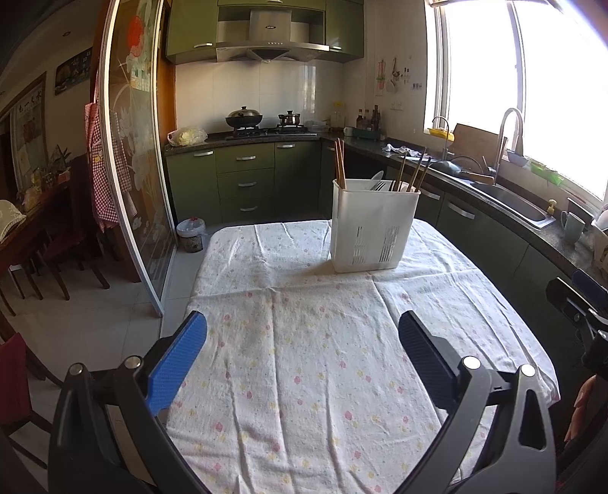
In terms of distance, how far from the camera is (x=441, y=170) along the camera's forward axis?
0.960 meters

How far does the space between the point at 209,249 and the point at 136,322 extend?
3.594ft

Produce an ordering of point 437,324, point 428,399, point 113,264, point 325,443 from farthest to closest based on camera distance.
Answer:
point 113,264 → point 437,324 → point 428,399 → point 325,443

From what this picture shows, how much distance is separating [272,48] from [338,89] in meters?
0.942

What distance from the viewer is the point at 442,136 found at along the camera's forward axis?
1.239 meters

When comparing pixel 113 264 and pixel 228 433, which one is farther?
pixel 113 264

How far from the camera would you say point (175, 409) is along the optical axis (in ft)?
0.635

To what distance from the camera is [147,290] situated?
1.039 metres

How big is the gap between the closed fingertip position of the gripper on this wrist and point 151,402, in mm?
94

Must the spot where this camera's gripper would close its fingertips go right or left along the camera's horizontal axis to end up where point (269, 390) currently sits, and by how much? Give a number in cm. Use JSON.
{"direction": "left", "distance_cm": 3.7}

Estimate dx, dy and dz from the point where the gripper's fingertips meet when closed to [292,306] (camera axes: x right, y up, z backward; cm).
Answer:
(-1.4, -5.3, -22.1)

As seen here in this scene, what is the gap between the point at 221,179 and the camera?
1740 mm

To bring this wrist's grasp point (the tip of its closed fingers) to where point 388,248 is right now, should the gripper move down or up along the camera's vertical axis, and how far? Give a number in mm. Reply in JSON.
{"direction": "up", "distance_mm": 35}

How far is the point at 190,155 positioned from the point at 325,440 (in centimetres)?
185.3

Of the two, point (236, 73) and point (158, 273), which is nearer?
point (158, 273)

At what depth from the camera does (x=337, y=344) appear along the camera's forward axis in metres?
0.291

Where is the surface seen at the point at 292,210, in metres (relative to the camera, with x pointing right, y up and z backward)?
(-0.084, 0.351, -2.110)

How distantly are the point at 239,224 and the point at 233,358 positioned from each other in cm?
185.0

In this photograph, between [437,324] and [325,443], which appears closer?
[325,443]

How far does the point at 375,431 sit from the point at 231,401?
16.4 centimetres

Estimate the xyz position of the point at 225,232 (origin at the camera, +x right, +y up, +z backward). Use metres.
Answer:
(-0.186, 0.040, -0.546)

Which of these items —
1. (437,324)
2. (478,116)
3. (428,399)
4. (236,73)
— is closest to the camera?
(428,399)

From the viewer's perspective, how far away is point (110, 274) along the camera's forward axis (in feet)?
4.706

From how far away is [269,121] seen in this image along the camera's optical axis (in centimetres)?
208.6

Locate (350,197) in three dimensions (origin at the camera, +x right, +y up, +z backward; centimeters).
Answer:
(7.1, 7.6, -33.7)

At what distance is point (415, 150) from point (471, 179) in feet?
2.356

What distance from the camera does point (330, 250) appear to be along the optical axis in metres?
0.440
